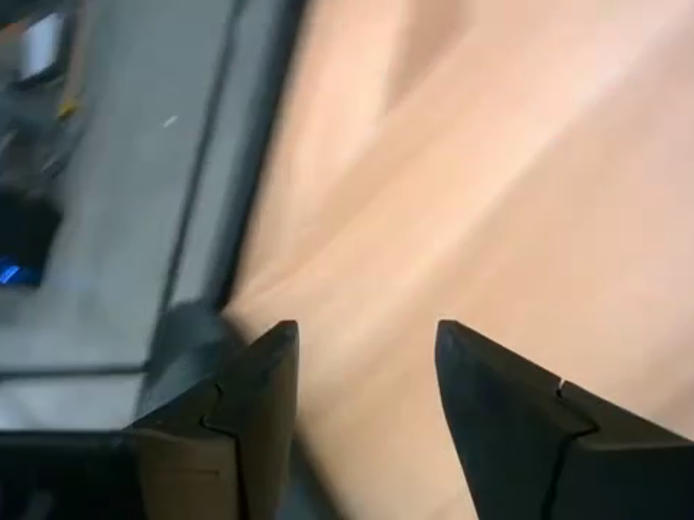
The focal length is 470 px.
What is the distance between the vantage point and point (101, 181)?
234.3 cm

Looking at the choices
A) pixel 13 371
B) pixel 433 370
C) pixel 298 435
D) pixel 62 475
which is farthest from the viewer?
pixel 13 371

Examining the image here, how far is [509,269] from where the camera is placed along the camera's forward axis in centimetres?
23.1

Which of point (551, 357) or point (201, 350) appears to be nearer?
point (551, 357)

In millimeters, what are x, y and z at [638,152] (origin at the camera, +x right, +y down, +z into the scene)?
(126, -47, 209)

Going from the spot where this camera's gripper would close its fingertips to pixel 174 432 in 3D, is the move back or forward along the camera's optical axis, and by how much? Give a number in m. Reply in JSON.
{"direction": "back", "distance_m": 0.053}

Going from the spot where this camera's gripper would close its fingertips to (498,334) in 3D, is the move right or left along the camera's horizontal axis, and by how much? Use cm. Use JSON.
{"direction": "right", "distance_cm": 6.8}

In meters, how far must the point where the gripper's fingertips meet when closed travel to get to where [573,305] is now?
0.141

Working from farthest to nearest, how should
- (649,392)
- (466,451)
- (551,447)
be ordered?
(649,392)
(466,451)
(551,447)

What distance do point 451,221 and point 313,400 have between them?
0.432ft

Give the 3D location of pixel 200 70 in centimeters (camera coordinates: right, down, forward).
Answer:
(-66.3, -85.6, 207.7)

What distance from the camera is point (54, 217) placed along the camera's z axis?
253.3 centimetres

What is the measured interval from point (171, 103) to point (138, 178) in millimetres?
387

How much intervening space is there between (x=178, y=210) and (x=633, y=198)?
75.80 inches

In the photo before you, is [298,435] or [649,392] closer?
[649,392]

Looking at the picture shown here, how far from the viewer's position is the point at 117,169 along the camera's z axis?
228.5 cm

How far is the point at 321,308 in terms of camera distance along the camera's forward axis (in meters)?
0.287

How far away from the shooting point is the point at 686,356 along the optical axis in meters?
0.189

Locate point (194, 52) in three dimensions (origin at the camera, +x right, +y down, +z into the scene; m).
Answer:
(-0.710, -0.962, 2.137)

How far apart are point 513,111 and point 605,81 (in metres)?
0.041

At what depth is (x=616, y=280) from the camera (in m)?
0.205

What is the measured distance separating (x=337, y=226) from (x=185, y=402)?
230 millimetres

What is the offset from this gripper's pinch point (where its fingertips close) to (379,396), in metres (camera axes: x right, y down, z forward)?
(0.013, 0.054, 0.146)

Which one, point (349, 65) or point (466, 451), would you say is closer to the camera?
point (466, 451)

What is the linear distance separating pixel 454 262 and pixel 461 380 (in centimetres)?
16.2

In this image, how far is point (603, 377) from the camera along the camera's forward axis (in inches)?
7.95

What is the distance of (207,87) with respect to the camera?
2.016m
